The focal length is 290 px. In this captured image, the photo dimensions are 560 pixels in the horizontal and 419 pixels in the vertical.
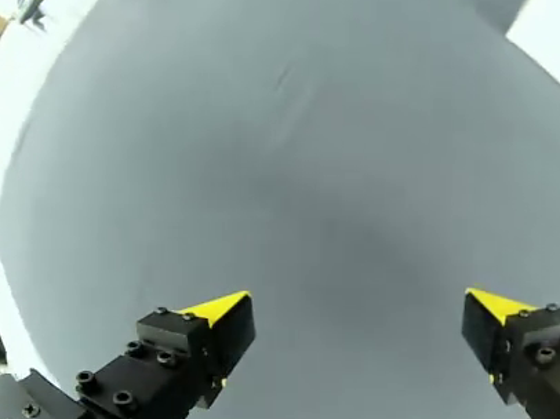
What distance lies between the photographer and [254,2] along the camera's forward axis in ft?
1.193

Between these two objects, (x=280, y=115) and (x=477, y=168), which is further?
(x=280, y=115)

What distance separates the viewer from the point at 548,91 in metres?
0.238

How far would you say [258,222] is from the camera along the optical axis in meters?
0.320

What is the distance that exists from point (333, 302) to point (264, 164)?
0.165 metres

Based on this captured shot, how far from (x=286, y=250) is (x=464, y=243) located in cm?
18.8

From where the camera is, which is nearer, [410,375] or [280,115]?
[410,375]

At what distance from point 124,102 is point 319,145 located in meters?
0.329

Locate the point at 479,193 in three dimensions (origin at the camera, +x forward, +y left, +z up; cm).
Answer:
(25.8, -20.9, 1.4)

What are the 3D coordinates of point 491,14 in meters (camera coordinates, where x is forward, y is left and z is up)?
(0.267, -0.284, 0.283)

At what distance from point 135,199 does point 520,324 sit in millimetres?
415

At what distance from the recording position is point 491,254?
24.8 centimetres

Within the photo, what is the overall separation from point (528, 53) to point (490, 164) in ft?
0.642

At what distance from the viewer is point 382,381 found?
0.265 meters

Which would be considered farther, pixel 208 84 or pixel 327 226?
pixel 208 84

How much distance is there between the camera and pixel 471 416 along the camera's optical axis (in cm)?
22.8

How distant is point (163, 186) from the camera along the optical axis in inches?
14.19

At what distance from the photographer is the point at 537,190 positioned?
0.237 metres

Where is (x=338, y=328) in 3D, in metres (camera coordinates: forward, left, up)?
(0.284, -0.055, -0.125)

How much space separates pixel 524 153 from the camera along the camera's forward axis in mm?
245

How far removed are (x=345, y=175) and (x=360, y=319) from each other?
0.151 meters
